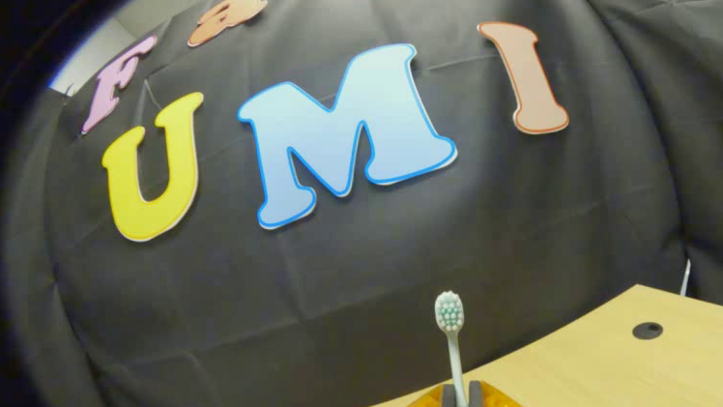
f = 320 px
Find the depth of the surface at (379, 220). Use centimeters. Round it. About 61 cm.
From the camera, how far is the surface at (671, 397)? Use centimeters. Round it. Estimated at 16 cm.
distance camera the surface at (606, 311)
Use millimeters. Looks like 432 mm.
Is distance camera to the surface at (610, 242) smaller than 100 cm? yes
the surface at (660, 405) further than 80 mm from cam yes
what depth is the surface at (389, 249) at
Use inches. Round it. About 24 in.
